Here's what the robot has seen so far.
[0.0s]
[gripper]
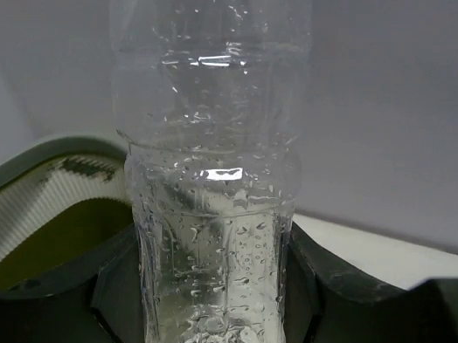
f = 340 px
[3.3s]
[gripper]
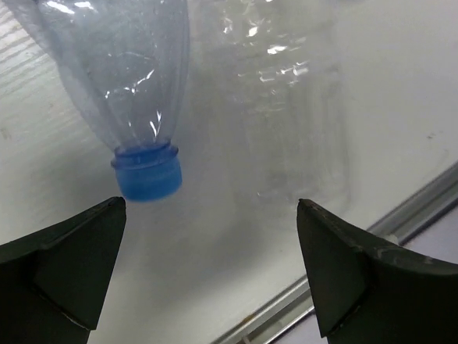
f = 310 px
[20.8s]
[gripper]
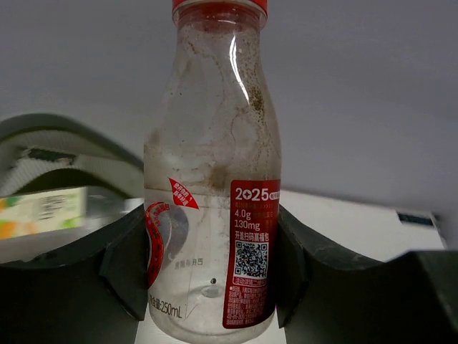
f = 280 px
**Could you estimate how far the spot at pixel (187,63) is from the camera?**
101 millimeters.

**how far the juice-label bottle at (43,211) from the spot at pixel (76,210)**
38 millimeters.

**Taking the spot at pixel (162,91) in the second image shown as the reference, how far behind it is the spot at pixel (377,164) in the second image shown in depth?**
78 millimeters.

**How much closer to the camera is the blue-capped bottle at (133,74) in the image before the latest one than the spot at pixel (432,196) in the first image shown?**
407 millimeters.

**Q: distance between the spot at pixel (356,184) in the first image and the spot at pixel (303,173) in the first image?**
93 millimeters.

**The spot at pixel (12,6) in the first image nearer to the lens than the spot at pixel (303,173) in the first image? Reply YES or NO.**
YES.

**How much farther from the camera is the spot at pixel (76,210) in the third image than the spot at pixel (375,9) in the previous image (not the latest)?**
133 millimeters.

